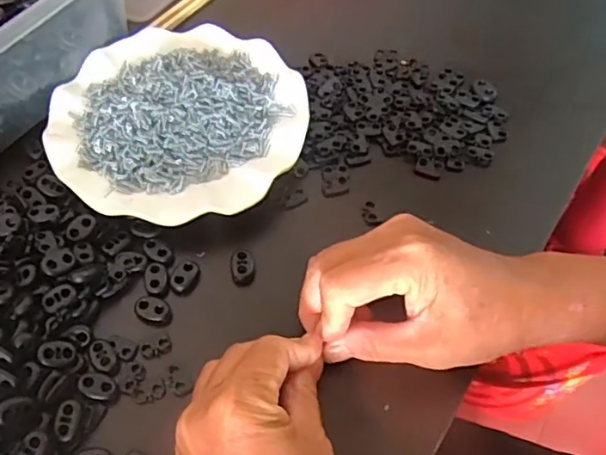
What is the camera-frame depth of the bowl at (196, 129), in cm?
41.3
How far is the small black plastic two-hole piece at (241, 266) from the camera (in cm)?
36.0
